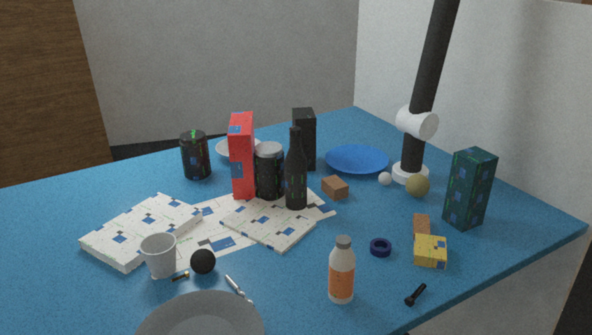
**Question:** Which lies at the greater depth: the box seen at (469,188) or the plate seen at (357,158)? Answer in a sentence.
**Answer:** In terms of distance to the camera, between the box seen at (469,188) and the plate seen at (357,158) the larger belongs to the plate.

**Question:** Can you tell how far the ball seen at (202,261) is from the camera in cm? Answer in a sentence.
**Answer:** Looking through the camera, the ball seen at (202,261) is about 91.4 centimeters away.

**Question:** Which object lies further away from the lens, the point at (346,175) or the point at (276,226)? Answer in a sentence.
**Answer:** Of the point at (346,175) and the point at (276,226), the one sitting further away is the point at (346,175).

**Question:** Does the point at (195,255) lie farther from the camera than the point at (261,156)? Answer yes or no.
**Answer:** No.

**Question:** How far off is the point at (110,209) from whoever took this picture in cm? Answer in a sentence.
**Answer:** The depth of the point at (110,209) is 117.2 centimeters.

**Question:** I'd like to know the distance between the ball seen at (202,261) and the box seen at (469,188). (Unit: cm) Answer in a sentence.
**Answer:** A straight line from the ball seen at (202,261) to the box seen at (469,188) would be 63.5 centimeters long.

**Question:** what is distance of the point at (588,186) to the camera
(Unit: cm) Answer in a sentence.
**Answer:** The camera sees the point at (588,186) at a depth of 106.2 centimeters.

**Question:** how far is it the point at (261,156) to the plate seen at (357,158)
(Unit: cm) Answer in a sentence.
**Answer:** The plate seen at (357,158) lies at a distance from the point at (261,156) of about 40.2 centimeters.

